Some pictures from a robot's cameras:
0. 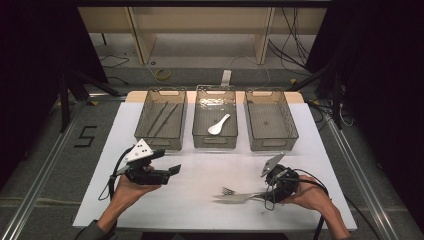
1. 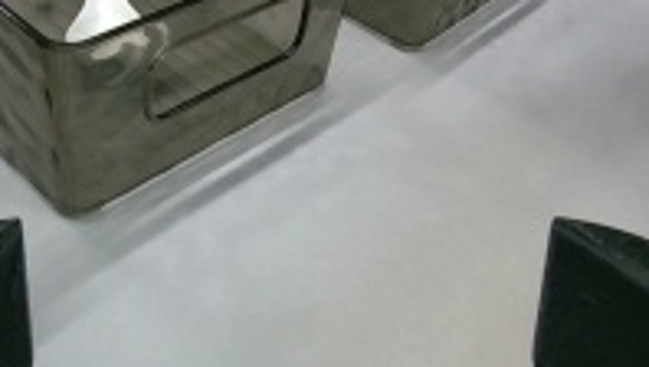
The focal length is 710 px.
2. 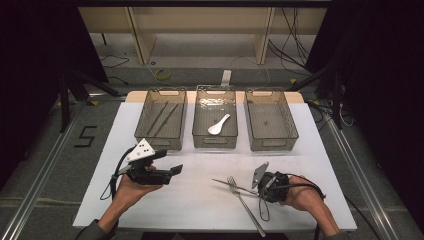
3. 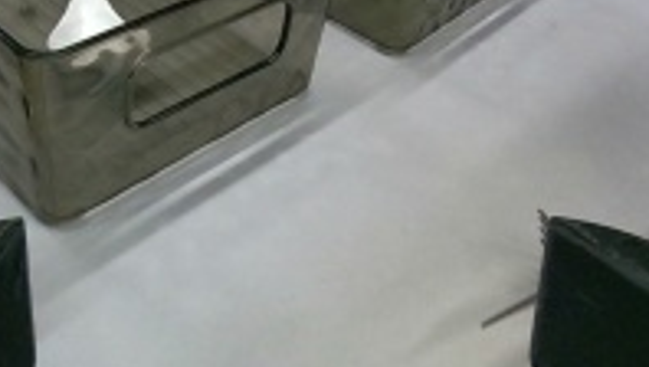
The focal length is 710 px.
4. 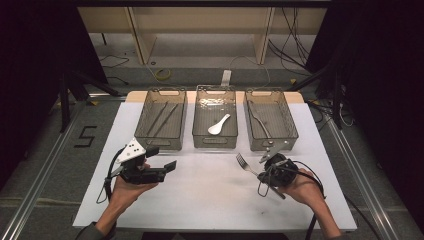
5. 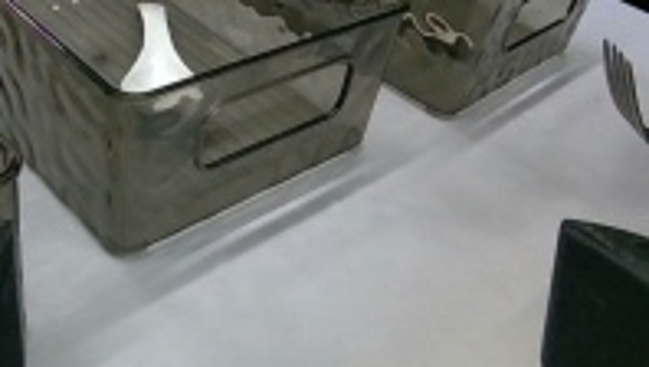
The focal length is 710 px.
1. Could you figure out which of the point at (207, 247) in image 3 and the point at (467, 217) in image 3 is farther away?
point at (467, 217) in image 3
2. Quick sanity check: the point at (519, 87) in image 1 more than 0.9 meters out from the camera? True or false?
False
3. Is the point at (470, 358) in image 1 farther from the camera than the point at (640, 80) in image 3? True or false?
False
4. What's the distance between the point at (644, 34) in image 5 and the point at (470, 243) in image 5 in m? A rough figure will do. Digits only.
0.30
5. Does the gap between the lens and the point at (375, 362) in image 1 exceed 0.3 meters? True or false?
False
